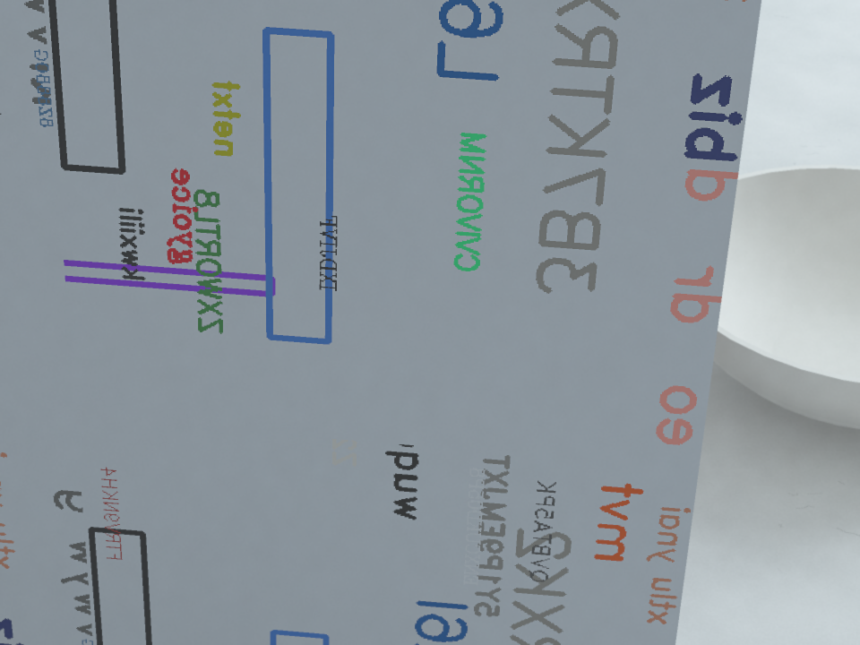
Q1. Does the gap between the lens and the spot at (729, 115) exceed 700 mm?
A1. no

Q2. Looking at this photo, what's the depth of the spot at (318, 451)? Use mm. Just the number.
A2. 503

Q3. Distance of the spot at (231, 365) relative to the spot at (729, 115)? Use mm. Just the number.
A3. 140

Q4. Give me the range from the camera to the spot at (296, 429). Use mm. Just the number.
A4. 500

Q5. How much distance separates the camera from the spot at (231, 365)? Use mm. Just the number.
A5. 492

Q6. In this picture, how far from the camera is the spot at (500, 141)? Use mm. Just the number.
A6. 452

